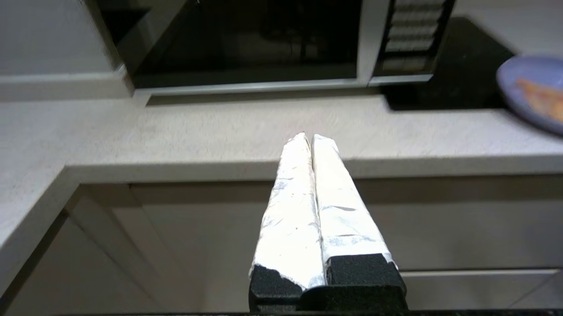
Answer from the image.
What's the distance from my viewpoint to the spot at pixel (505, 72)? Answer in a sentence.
The spot at pixel (505, 72) is at a depth of 438 mm.
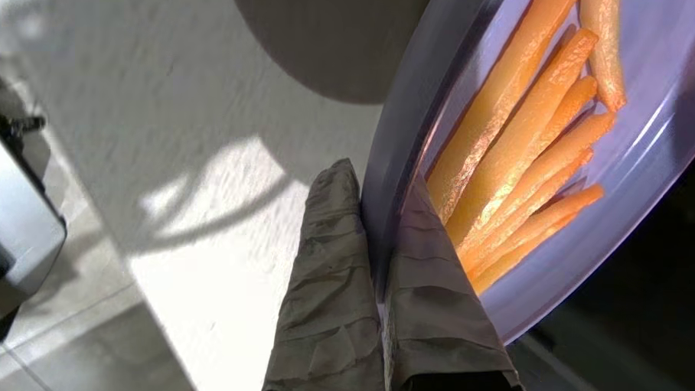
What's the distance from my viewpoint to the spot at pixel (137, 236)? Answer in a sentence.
The spot at pixel (137, 236) is at a depth of 207 mm.
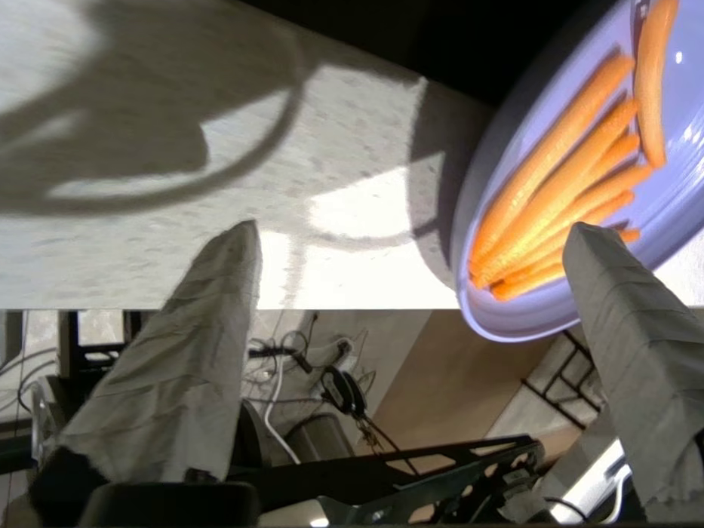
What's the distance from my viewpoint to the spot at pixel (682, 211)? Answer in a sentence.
The spot at pixel (682, 211) is at a depth of 268 mm.
